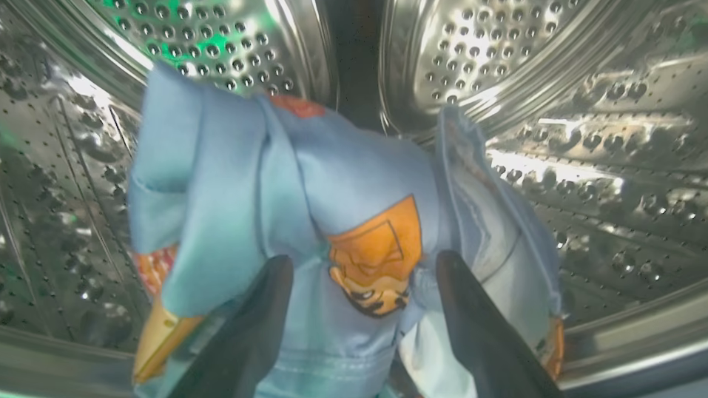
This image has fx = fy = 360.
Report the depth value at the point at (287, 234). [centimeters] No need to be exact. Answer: The point at (287, 234) sits about 10 centimeters away.
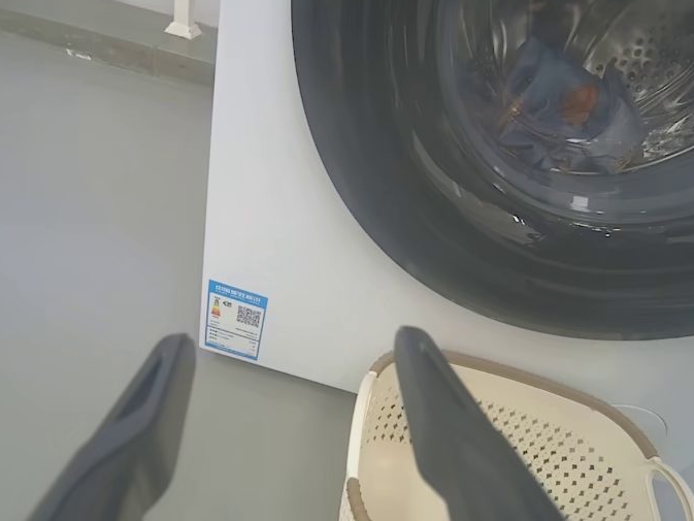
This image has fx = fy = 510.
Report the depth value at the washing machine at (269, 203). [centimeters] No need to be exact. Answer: The washing machine at (269, 203) sits about 47 centimeters away.
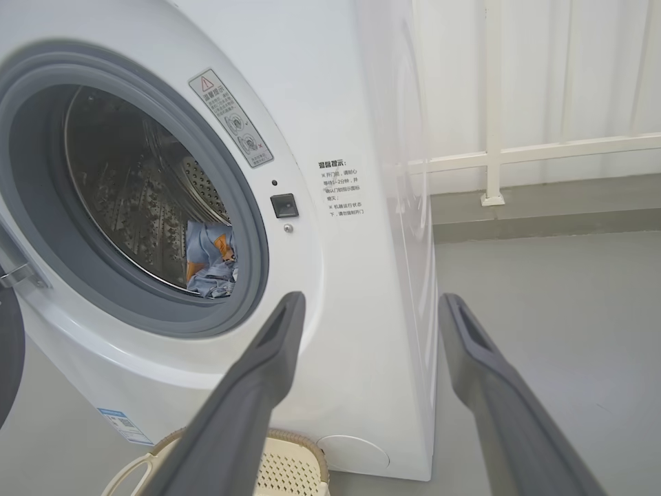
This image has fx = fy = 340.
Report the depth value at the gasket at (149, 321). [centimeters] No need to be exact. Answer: The gasket at (149, 321) sits about 47 centimeters away.
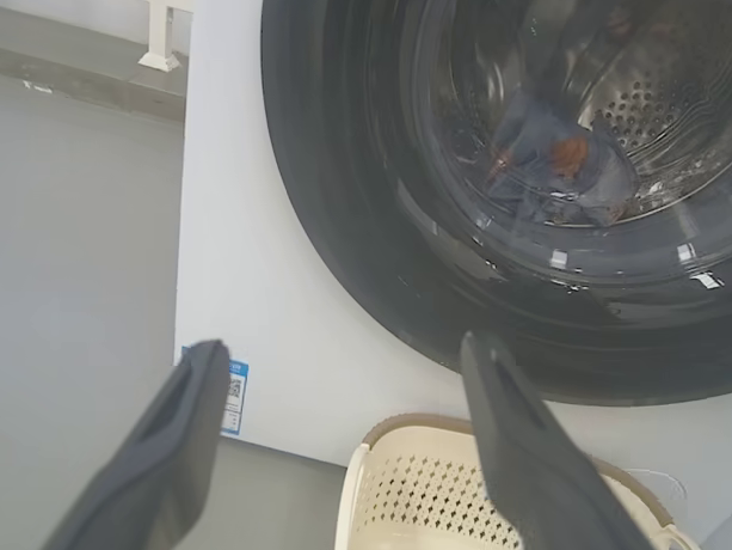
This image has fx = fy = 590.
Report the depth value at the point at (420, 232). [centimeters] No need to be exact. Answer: The point at (420, 232) sits about 44 centimeters away.
